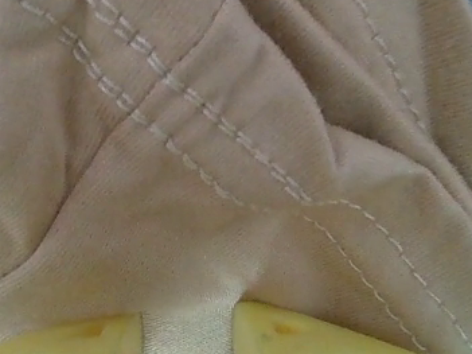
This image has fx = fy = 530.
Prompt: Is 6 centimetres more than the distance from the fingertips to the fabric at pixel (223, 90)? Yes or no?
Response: Yes.

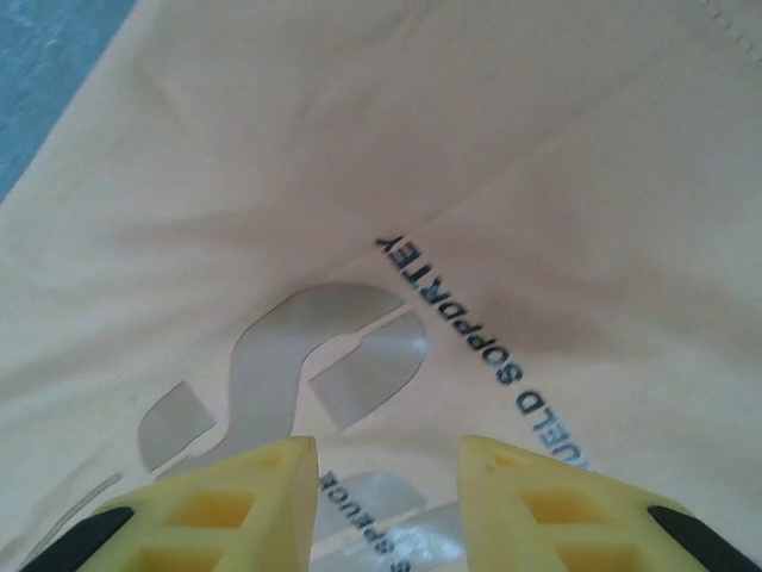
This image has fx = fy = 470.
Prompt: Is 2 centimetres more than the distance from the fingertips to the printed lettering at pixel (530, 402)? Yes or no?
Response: No.

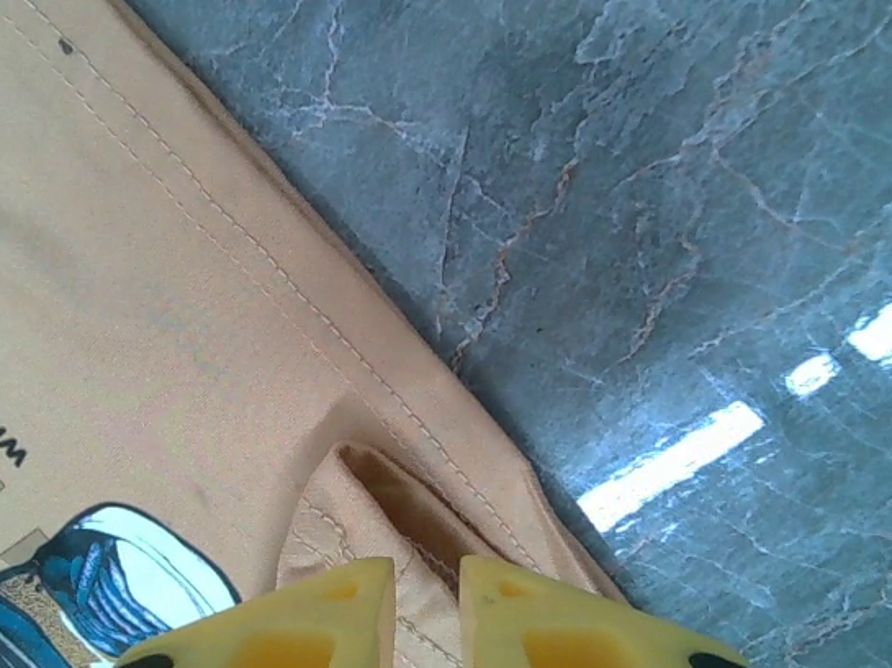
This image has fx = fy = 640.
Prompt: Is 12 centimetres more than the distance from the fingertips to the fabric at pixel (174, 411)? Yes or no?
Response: Yes.

